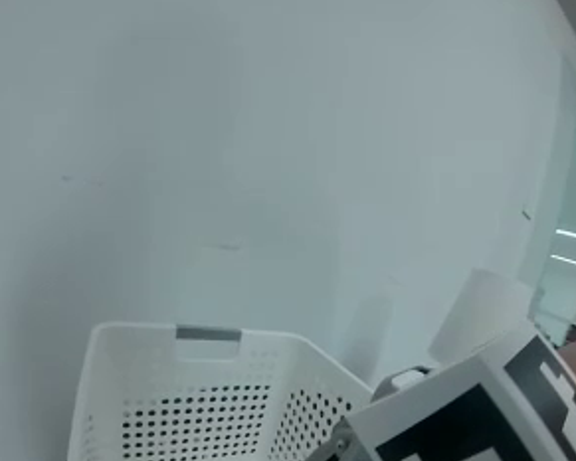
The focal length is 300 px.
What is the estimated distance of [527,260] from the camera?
40.99 inches

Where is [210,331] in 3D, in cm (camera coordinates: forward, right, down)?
(32.1, -9.0, 11.2)

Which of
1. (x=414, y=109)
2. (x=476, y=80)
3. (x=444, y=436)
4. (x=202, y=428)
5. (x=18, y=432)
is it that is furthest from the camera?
(x=476, y=80)

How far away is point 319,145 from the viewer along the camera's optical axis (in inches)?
24.05

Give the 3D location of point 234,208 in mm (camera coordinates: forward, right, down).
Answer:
(551, -96, -41)

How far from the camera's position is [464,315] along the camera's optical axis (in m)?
0.442

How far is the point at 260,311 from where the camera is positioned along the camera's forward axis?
0.589 m

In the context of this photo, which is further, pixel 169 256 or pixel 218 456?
pixel 169 256

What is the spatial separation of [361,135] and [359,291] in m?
0.348

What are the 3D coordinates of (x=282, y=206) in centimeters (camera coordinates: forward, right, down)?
(59.0, -1.1, -4.6)

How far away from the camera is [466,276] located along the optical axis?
2.856ft

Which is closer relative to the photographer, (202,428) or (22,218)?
(202,428)

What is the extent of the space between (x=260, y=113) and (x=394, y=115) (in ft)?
1.030

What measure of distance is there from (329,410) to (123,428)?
247 millimetres

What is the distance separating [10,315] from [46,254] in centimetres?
13.0

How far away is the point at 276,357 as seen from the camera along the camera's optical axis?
0.361 m

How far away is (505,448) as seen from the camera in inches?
2.18

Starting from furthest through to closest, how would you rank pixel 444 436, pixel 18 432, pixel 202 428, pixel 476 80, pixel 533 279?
pixel 533 279 > pixel 476 80 > pixel 18 432 > pixel 202 428 > pixel 444 436

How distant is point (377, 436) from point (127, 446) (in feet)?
1.128

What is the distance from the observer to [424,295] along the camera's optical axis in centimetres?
79.6

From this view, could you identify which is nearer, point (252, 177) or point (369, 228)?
point (252, 177)

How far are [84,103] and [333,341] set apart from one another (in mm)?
686

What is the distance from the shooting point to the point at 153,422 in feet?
0.935
